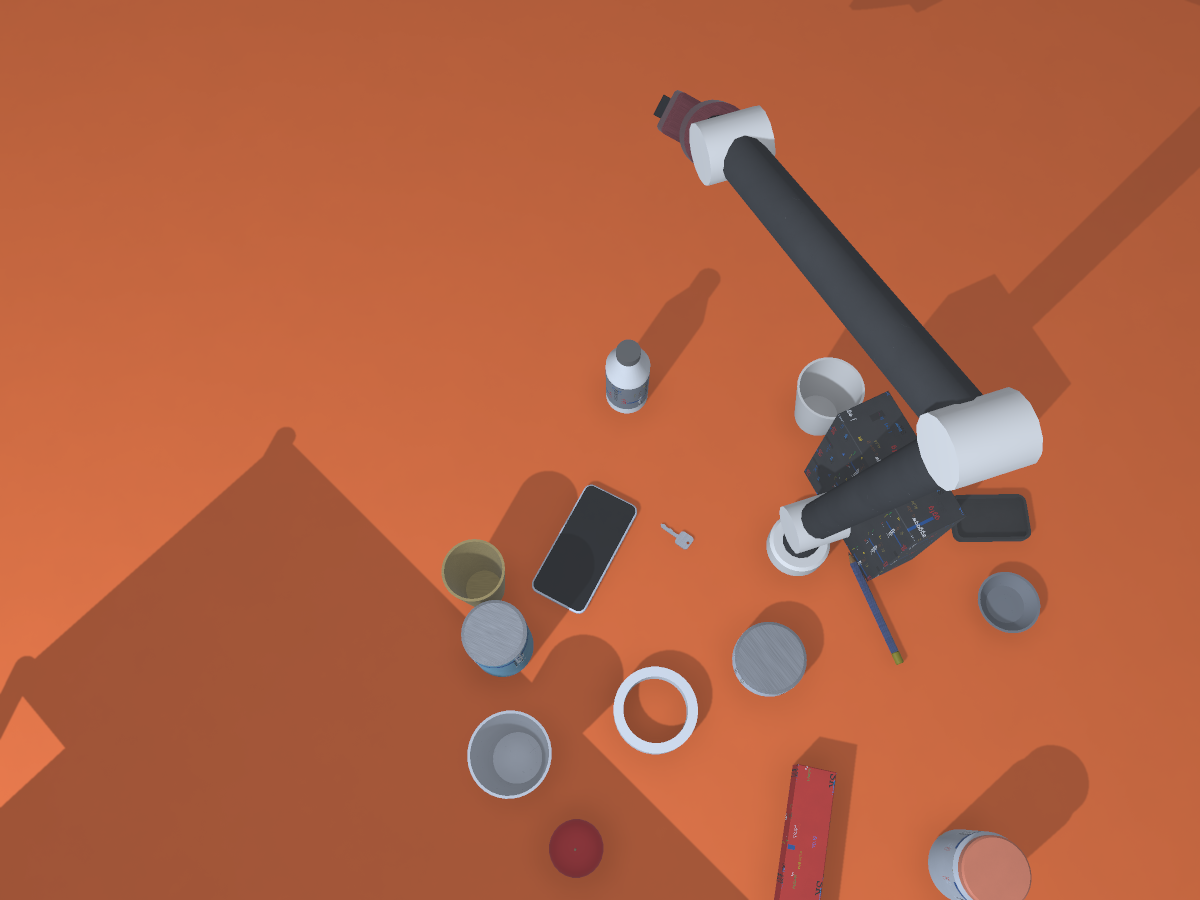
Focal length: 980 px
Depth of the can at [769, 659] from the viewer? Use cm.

116 cm

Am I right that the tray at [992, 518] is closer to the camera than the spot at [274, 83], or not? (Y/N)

Y

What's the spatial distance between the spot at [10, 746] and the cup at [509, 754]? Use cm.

59 cm

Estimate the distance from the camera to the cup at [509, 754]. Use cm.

116 cm

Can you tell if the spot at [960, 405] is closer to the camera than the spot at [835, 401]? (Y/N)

Y

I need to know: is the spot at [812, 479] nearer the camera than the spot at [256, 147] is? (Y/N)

Y

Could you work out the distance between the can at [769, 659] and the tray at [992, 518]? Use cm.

35 cm

